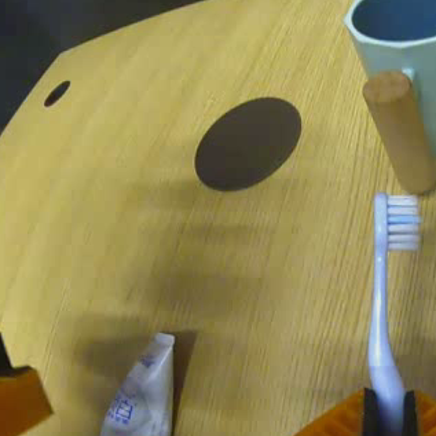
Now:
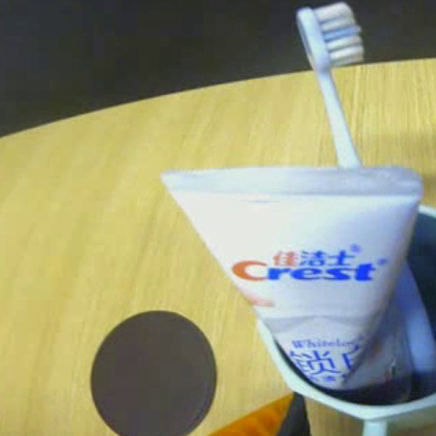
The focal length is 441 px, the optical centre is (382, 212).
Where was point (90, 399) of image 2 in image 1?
[192, 170]
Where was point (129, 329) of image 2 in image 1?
[233, 115]
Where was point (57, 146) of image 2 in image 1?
[175, 24]
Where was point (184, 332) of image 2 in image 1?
[279, 107]
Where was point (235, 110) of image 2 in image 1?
out of view
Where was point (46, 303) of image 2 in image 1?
[163, 118]
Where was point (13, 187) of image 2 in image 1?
[133, 56]
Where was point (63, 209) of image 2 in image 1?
[184, 60]
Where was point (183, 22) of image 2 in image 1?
out of view
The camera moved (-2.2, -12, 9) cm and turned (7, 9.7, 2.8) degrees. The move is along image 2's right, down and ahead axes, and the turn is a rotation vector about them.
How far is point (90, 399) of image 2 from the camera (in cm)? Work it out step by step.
In image 1: (192, 170)
Lens distortion: too large to triangulate
Depth by eye ≈ 20.6 cm
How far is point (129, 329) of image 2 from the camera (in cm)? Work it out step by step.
In image 1: (233, 115)
Lens distortion: too large to triangulate
Depth by eye ≈ 23.3 cm
